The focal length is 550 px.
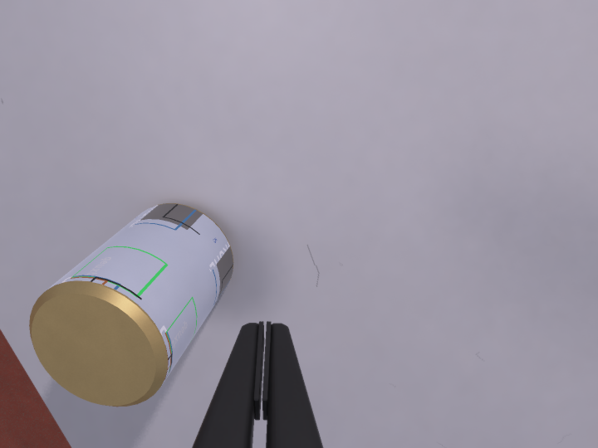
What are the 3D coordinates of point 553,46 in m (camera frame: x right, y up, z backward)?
(0.126, 0.088, -0.272)

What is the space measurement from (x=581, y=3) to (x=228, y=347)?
0.296 meters

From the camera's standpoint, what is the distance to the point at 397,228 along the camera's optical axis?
1.077 ft

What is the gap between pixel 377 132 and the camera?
1.010 feet

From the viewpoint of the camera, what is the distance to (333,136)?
31.4 centimetres

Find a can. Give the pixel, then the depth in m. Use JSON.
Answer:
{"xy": [132, 306], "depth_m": 0.256}

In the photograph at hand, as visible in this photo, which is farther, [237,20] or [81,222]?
[81,222]

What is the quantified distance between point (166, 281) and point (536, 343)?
0.226 m

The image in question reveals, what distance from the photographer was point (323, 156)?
320 millimetres

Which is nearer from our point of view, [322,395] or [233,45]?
[233,45]

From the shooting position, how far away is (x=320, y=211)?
1.097 feet

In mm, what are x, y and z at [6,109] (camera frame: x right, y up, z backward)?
(-187, 73, -352)

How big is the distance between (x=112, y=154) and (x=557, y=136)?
261 millimetres

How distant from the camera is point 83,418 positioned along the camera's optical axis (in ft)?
1.485

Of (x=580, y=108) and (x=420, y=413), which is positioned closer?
(x=580, y=108)

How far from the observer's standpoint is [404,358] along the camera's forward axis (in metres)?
0.364

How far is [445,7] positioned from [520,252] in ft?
0.469

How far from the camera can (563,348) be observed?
0.336 metres
